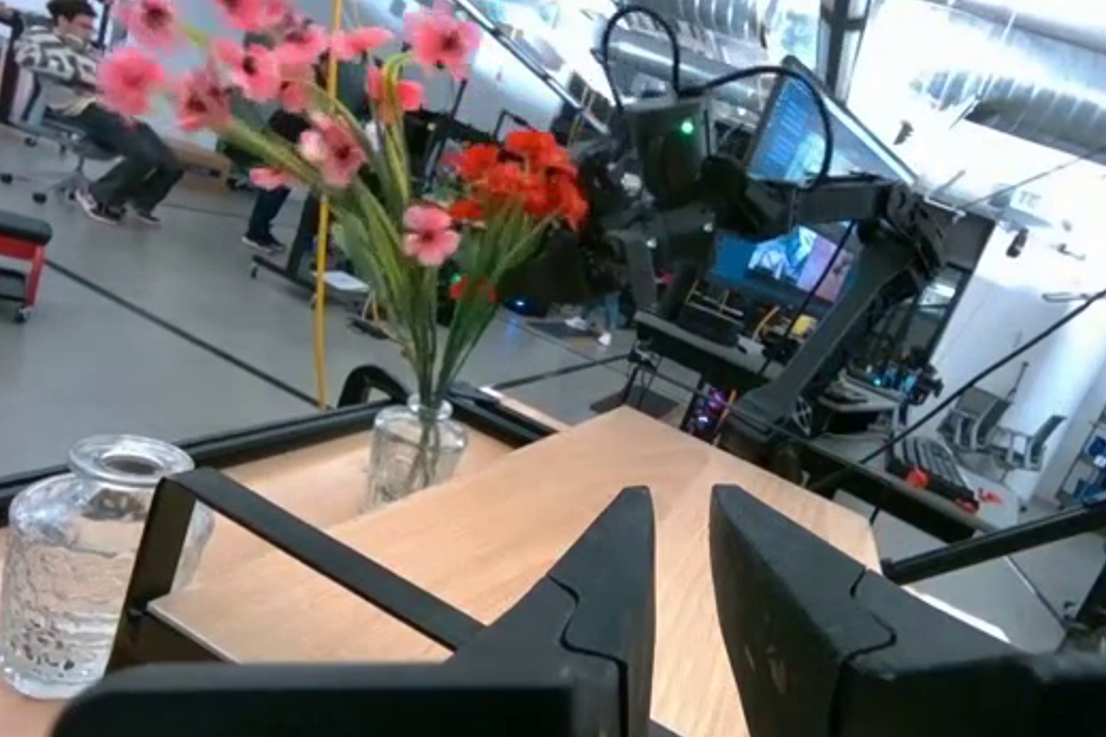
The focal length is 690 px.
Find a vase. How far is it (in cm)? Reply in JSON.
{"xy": [416, 448], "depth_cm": 50.3}
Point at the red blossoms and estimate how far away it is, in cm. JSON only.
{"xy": [529, 186], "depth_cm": 47.5}
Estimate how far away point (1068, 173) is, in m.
3.824
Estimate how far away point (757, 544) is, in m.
0.082
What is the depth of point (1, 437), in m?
1.828
